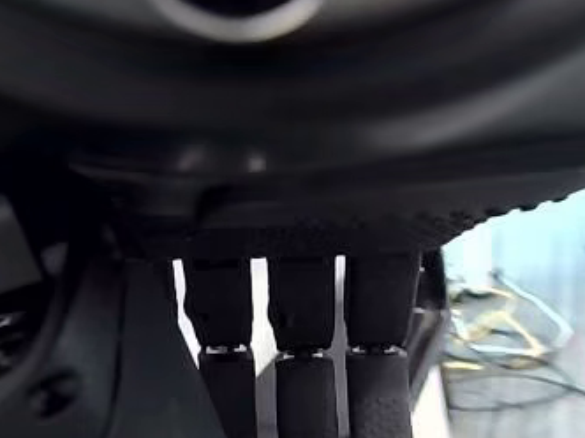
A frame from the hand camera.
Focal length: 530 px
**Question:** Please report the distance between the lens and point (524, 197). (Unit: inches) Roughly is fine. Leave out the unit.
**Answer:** 3

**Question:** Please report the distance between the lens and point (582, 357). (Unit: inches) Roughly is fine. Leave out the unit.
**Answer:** 43

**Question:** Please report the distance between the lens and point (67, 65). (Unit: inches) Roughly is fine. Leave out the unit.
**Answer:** 2

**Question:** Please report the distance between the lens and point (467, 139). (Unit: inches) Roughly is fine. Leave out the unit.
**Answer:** 2

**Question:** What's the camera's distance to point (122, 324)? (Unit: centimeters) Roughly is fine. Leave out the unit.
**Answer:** 6

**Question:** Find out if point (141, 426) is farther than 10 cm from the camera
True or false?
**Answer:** False.

